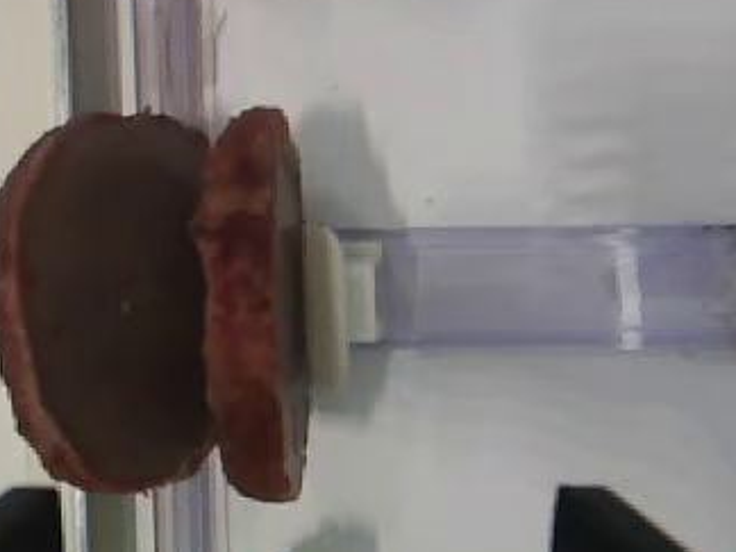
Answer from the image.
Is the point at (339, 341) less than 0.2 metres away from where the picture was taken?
No
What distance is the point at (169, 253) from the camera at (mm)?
About 267 millimetres
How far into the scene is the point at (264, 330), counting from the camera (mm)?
About 213 millimetres
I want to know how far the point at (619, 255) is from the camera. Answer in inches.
About 12.1 inches
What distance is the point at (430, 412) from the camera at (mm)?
About 311 millimetres
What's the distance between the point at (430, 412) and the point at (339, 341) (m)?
About 0.059 metres
